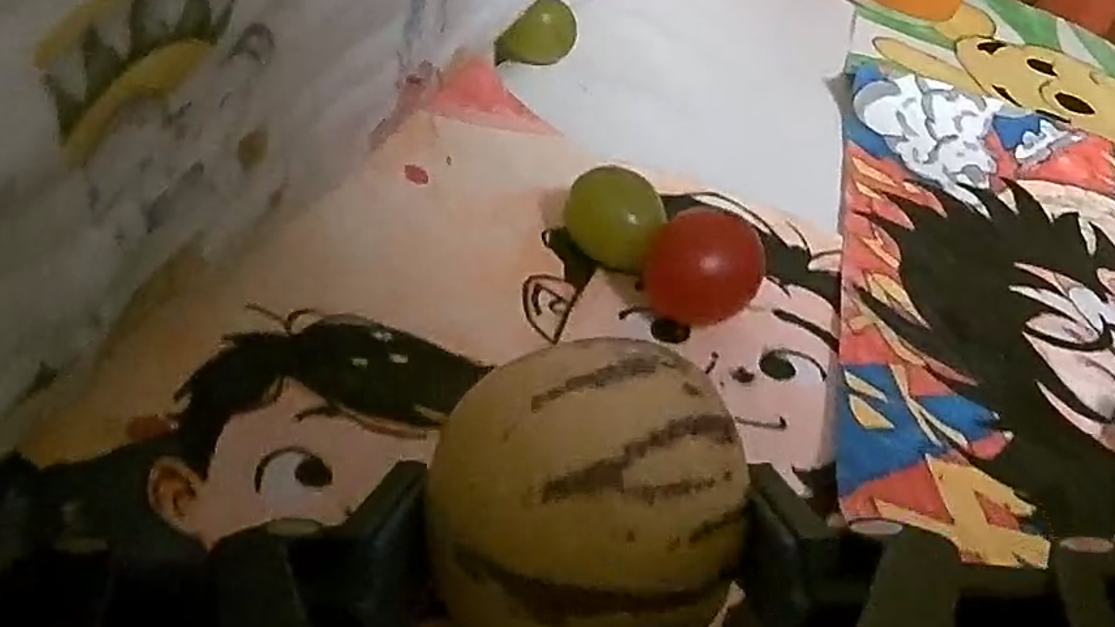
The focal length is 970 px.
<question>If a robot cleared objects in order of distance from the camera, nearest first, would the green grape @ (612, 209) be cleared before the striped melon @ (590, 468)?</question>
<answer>no</answer>
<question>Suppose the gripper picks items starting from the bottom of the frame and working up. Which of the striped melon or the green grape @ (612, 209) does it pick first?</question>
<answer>the striped melon</answer>
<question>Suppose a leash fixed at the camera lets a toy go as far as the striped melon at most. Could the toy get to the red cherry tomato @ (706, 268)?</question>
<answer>no</answer>
